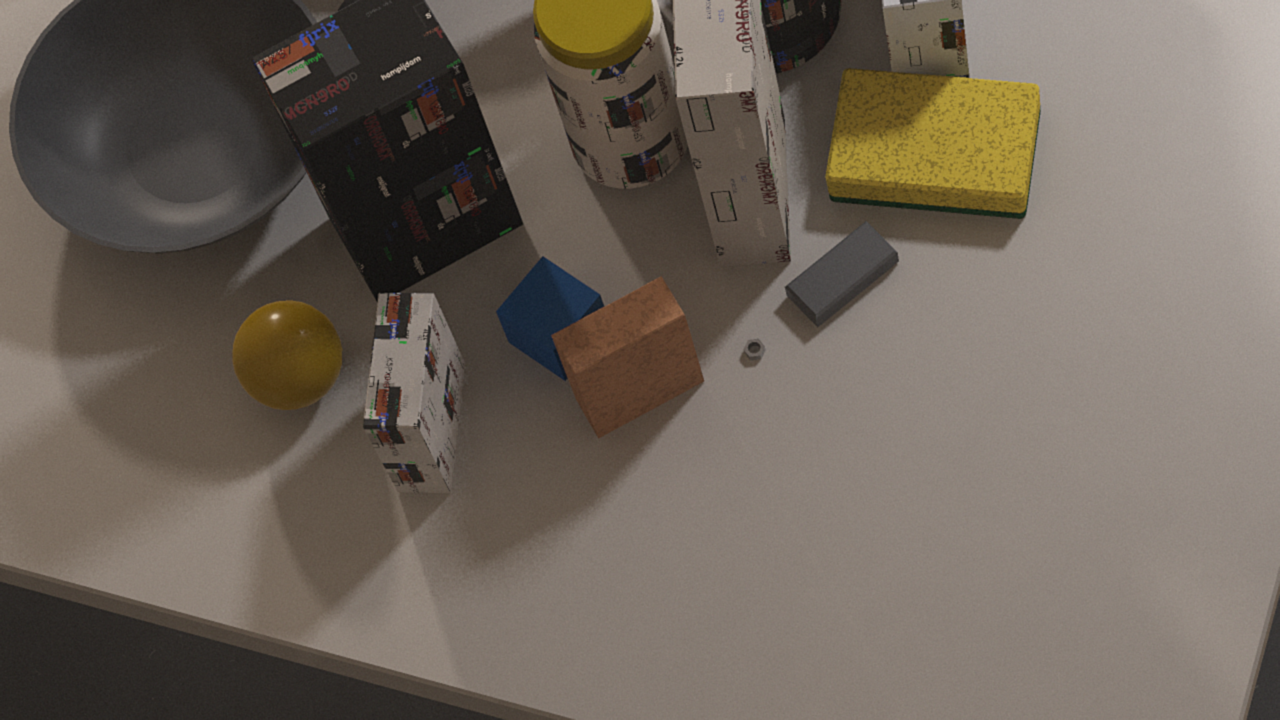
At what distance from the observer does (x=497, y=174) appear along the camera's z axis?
69.37 inches

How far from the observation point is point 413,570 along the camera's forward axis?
1746mm

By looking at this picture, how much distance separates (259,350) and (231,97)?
0.615 feet

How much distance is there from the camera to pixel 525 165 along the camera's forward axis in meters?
1.833

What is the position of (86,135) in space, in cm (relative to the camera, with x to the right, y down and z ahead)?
(-30.1, -12.2, 186.5)

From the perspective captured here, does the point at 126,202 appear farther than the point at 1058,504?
Yes

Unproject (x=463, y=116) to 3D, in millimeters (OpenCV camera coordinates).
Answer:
(-88, -121, 1700)

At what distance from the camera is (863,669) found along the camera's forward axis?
169.1cm

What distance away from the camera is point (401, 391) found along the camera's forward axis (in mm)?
1691

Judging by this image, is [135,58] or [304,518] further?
[135,58]

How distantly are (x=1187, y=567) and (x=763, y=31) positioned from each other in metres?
0.339

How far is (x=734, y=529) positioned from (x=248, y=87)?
1.241ft

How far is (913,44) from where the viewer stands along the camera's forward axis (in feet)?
5.821

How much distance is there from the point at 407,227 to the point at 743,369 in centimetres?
18.8

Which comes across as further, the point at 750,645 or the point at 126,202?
the point at 126,202

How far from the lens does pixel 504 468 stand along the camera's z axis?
1762 millimetres

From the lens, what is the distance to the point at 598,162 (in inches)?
70.52
